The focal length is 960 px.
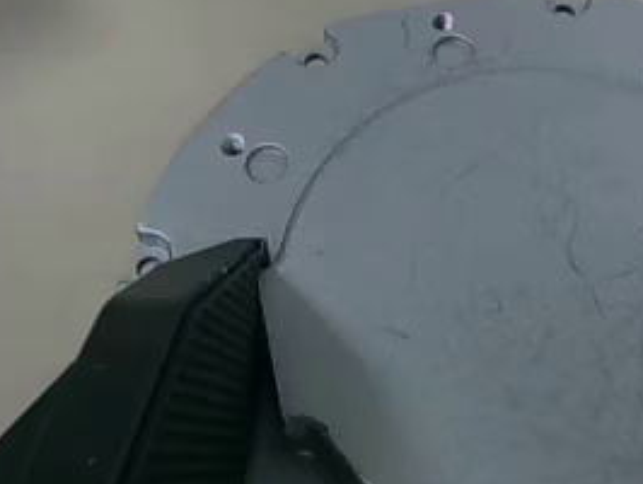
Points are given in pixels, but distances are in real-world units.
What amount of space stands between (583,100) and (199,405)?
0.05 m

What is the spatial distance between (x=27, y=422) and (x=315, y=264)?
0.122 feet

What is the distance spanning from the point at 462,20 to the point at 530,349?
0.04 metres

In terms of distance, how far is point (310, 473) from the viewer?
9.3cm

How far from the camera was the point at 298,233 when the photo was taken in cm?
10.0

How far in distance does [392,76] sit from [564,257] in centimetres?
3.0

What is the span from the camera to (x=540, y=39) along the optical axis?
11.0 centimetres

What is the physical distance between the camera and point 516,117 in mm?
103

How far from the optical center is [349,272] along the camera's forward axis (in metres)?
0.10

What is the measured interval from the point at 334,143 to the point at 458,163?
0.01m

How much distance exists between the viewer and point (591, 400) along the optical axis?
0.09 meters

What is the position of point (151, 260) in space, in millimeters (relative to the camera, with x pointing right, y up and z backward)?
(-18, -2, -105)

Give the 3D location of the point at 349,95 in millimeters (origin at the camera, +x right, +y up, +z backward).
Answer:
(3, 17, -109)

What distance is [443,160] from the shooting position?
0.333 ft

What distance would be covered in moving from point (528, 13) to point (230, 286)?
0.167 ft

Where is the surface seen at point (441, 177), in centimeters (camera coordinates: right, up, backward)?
(1.3, 0.7, -10.1)

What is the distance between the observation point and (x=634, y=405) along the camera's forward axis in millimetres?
89

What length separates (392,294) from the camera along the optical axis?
0.316 ft
